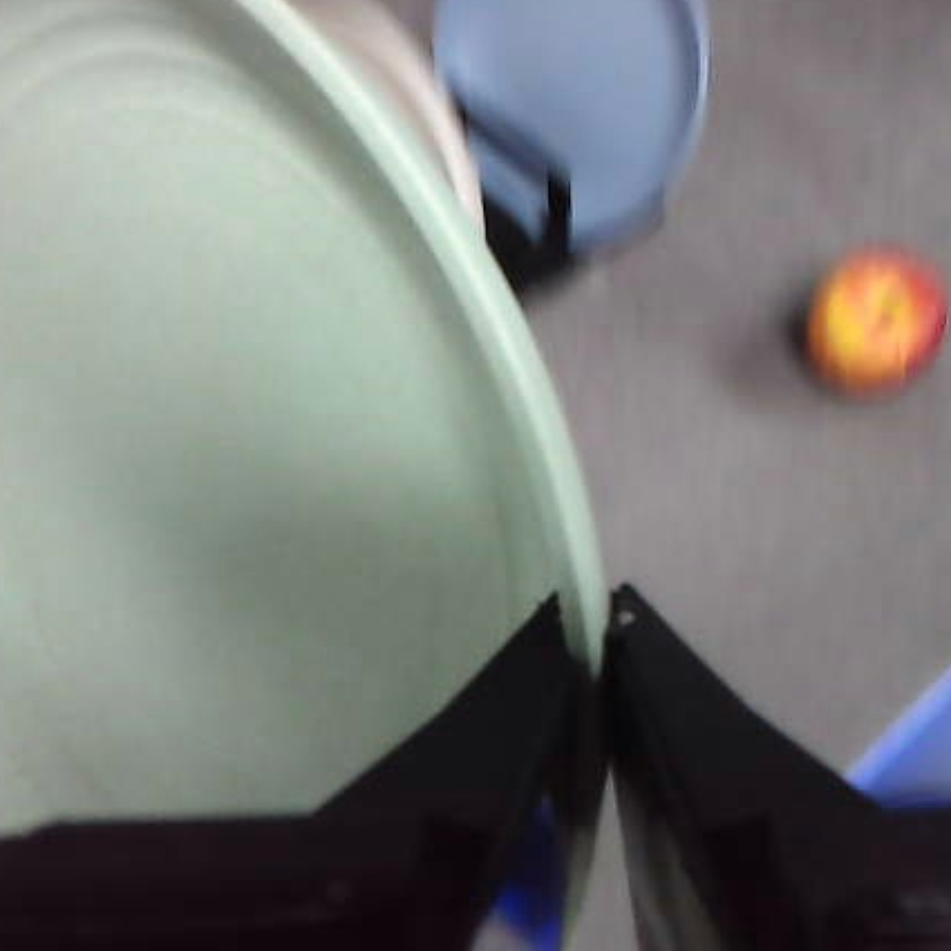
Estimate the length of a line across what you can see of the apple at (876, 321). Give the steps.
True size: about 7.3 cm
Opposite edges: (808, 321), (945, 321)
Apparent size = 945 - 808 = 137 px
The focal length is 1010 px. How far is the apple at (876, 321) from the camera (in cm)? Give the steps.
Distance = focal length * true size / apparent size = 1010 * 7.3 / 137 = 53.8 cm
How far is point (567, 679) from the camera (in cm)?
10.6
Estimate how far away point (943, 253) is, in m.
0.637
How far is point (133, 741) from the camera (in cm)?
19.5
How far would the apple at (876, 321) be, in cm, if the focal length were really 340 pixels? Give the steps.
Distance = focal length * true size / apparent size = 340 * 7.3 / 137 = 18.1 cm
